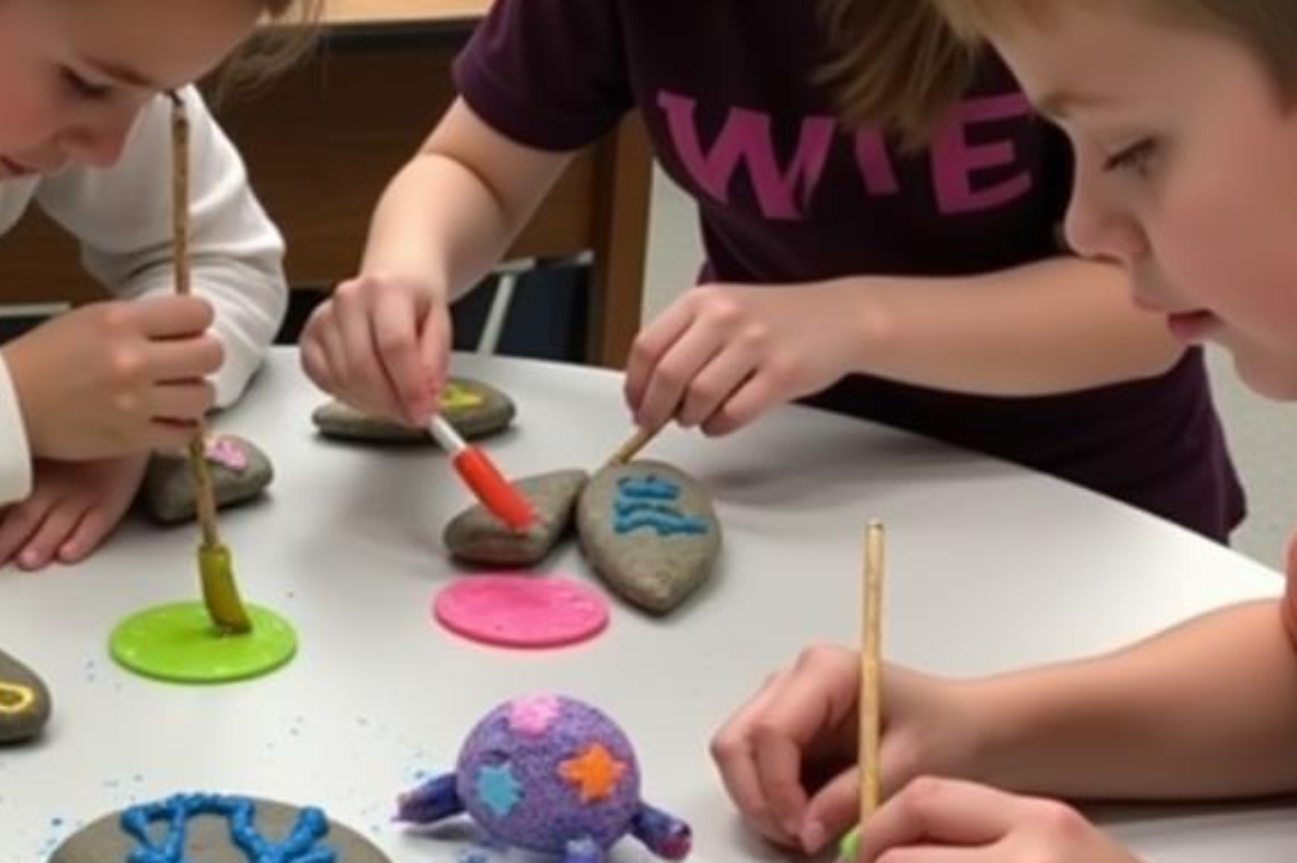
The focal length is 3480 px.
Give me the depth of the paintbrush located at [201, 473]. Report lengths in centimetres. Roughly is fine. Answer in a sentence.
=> The distance from the camera to the paintbrush located at [201, 473] is 128 centimetres.
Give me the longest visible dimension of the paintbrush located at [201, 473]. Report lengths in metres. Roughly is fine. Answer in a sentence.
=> Taking its longest dimension, the paintbrush located at [201, 473] measures about 0.19 metres.
